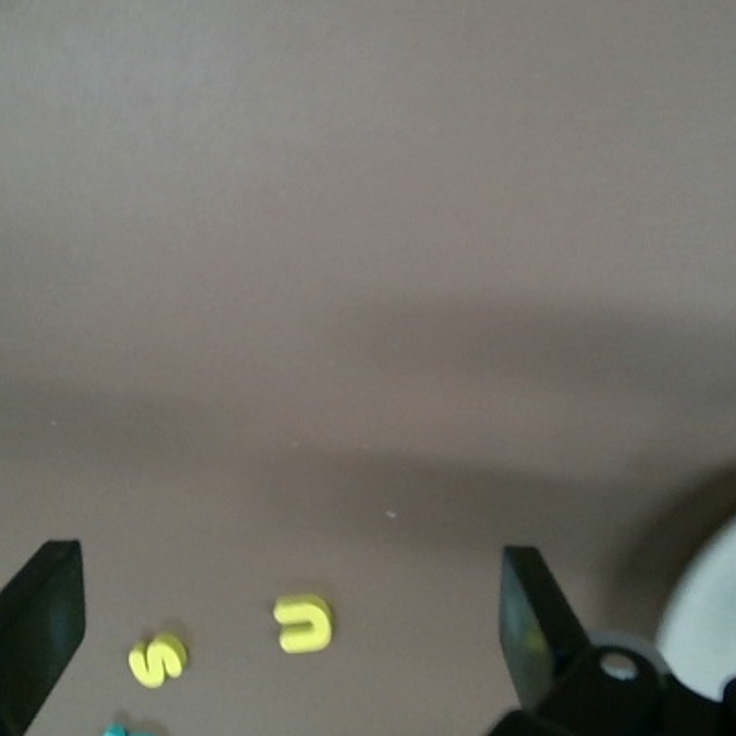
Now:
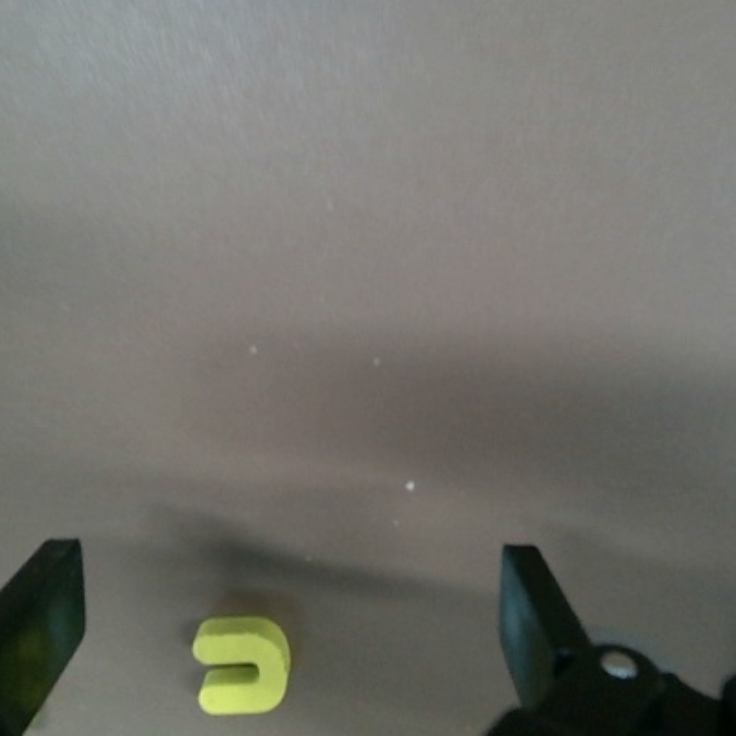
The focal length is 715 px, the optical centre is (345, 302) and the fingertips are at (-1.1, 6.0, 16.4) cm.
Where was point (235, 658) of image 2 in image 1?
[299, 619]
